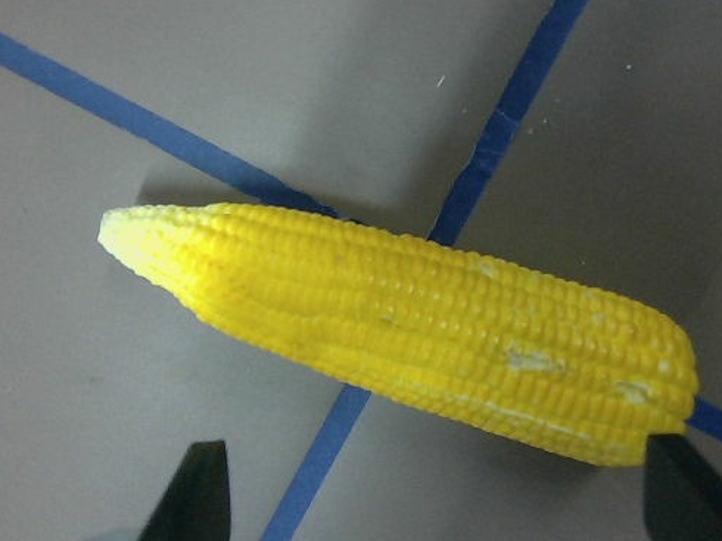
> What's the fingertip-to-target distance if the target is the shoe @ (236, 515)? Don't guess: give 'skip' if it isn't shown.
skip
